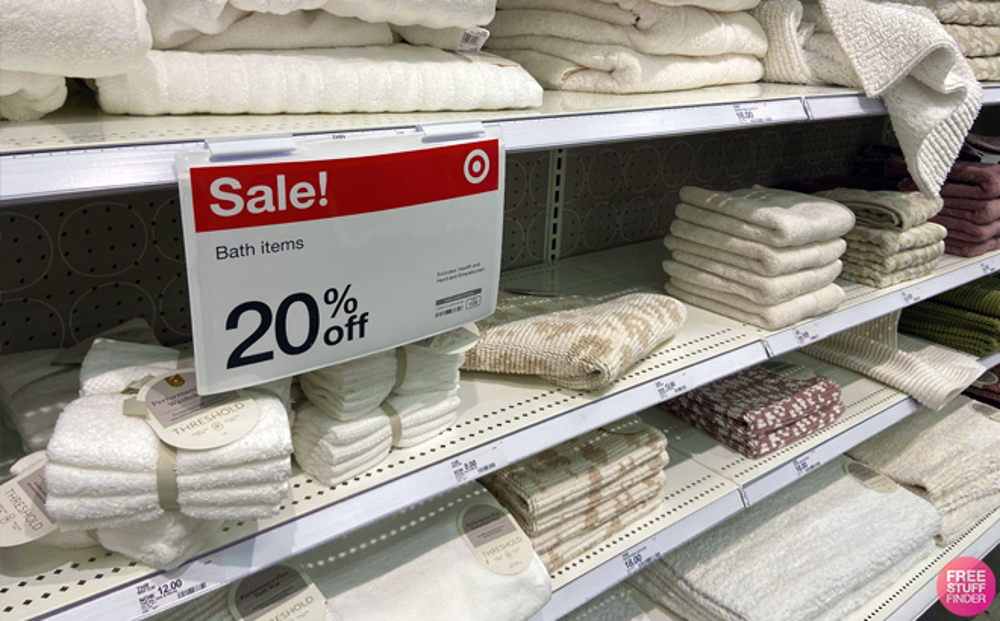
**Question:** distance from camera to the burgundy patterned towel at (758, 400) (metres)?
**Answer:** Roughly 1.197 m.

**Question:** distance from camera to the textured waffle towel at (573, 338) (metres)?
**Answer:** Roughly 0.917 m.

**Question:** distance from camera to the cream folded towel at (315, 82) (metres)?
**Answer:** Roughly 0.733 m.

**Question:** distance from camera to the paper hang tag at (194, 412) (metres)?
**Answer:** Roughly 0.664 m.

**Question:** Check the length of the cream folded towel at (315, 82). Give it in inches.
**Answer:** Roughly 12.8 in.

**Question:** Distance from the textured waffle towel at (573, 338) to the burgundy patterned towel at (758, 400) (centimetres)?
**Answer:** Roughly 38.2 cm.

